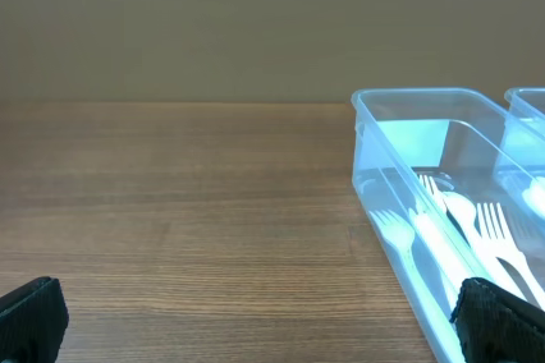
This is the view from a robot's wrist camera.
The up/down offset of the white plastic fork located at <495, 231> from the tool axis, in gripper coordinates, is 0.160 metres down.
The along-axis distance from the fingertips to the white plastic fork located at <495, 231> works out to 0.236 metres.
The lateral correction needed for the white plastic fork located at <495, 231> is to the right.
